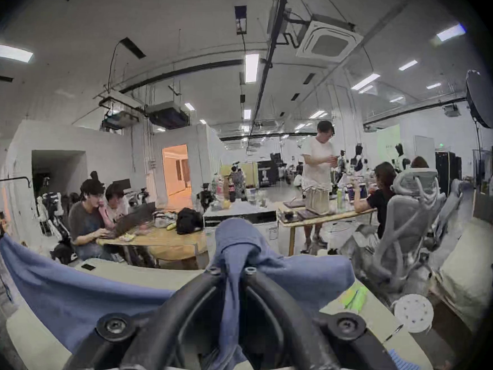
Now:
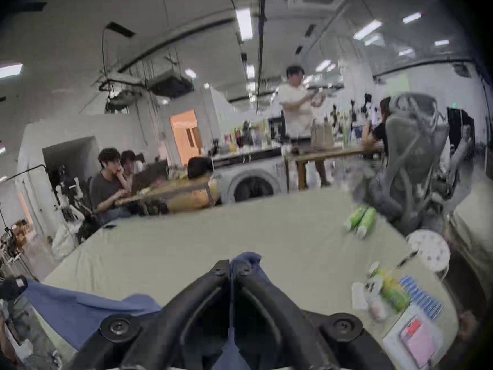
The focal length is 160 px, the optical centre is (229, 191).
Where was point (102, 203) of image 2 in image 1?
[82, 236]
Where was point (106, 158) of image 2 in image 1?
[89, 190]
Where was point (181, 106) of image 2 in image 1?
[174, 138]
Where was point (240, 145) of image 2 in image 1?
[233, 200]
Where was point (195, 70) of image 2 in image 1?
[194, 104]
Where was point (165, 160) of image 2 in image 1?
[153, 203]
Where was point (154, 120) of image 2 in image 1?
[147, 148]
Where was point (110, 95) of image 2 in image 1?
[108, 112]
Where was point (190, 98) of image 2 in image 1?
[185, 132]
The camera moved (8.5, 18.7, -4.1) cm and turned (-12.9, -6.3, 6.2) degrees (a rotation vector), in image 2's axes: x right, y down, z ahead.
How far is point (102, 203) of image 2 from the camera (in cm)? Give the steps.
Same point in image 1: (82, 236)
Lens distortion: too large to triangulate
Depth by eye ≈ 128.1 cm
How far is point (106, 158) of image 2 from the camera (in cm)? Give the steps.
Same point in image 1: (89, 190)
Lens distortion: too large to triangulate
Depth by eye ≈ 126.7 cm
